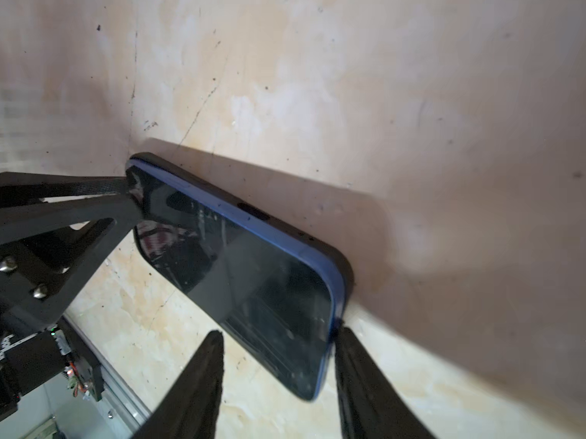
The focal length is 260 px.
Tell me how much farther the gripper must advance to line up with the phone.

0.022 metres more.

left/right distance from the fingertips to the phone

From here, 0.002 metres left.

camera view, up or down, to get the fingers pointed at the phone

The answer is up.

